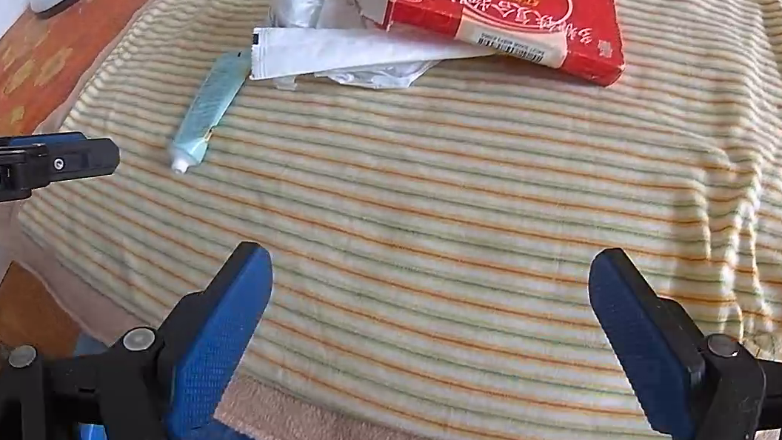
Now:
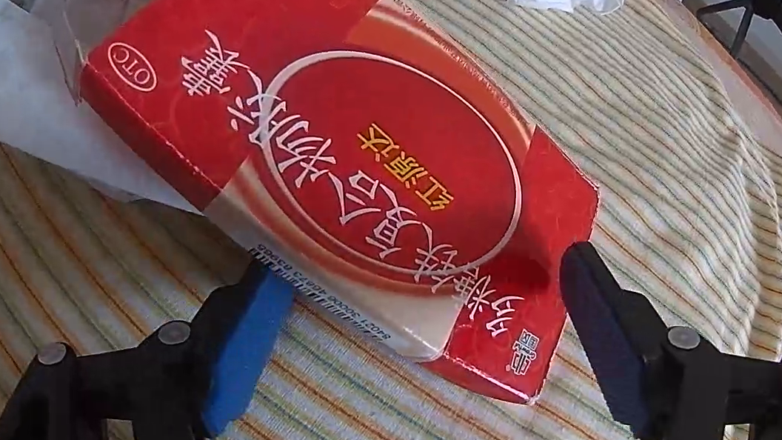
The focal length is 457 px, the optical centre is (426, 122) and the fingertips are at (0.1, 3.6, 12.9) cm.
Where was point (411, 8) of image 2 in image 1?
out of view
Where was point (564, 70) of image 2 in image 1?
out of view
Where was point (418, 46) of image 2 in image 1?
out of view
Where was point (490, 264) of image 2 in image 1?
[569, 18]
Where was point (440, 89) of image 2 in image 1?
out of view
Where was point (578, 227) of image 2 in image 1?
out of view
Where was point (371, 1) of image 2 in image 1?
out of view
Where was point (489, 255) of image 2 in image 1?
[566, 16]
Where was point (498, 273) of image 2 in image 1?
[574, 21]
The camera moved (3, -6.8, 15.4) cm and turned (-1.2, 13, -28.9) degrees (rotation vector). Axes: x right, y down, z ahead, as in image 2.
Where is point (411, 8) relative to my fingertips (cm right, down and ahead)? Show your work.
In image 1: out of view, so can't triangulate
Depth ≈ 12.3 cm
Right of the camera = (x - centre x) * depth / focal length = (411 - 426) * 12.3 / 457 = -0.4 cm
Down from the camera = (y - centre y) * depth / focal length = (8 - 122) * 12.3 / 457 = -3.1 cm
Offset = (right, down, depth) - fingertips = (-0.4, -3.1, 12.3) - (0.1, 3.6, 12.9) = (-0.5, -6.7, -0.6) cm
Would the fingertips close on that exact spot? no
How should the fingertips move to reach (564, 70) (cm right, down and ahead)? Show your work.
In image 1: out of view, so can't triangulate
Depth ≈ 21.2 cm
Right of the camera ≈ 6.7 cm
Down from the camera ≈ -2.5 cm
Offset = (right, down, depth) - fingertips = (6.7, -2.5, 21.2) - (0.1, 3.6, 12.9) = (6.6, -6.1, 8.3) cm
Would the fingertips close on that exact spot? no
